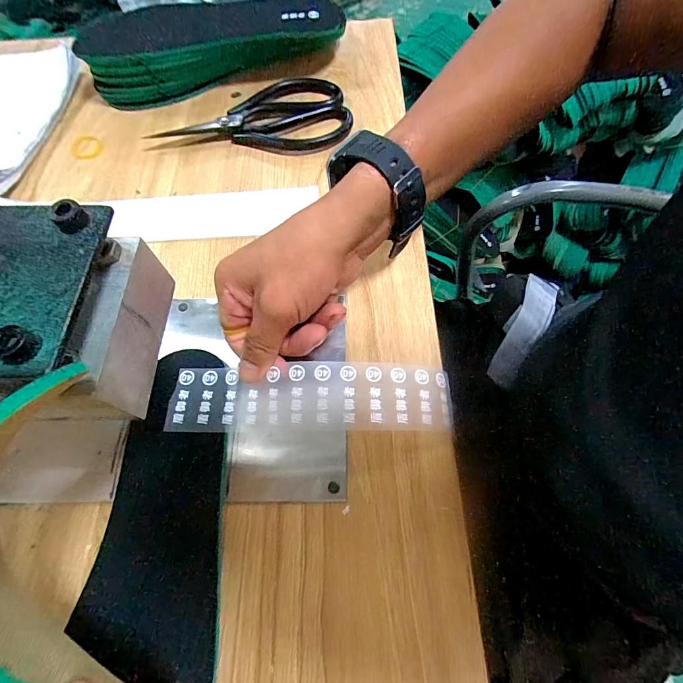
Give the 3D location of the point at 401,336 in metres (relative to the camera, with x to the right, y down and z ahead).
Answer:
(0.043, -0.004, 0.267)

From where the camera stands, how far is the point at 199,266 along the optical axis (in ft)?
0.98

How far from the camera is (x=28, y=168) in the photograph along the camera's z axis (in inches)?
13.53

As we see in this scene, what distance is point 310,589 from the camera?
0.20 meters

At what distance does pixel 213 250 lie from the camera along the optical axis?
12.06 inches

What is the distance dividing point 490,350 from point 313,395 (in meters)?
0.29

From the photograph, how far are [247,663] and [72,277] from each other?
0.658ft

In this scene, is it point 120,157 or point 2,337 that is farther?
point 120,157

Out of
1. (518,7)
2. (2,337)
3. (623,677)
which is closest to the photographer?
(2,337)

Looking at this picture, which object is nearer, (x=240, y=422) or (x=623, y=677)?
(x=240, y=422)

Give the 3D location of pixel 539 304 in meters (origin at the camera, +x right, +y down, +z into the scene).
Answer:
(0.242, -0.046, 0.460)

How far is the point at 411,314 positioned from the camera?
0.28 metres

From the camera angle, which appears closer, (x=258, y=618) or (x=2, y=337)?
(x=2, y=337)

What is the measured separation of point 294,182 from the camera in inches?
13.31

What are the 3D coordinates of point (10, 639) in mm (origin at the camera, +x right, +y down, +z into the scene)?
(-106, 95, 120)

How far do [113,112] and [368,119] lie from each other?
0.877ft

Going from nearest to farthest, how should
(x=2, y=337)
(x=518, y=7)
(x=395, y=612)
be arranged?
(x=2, y=337), (x=395, y=612), (x=518, y=7)

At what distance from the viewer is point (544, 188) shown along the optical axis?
16.76 inches

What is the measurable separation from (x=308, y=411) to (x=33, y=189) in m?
0.33

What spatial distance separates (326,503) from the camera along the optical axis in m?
0.22

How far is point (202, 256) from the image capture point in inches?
11.96

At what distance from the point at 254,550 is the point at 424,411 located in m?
0.13
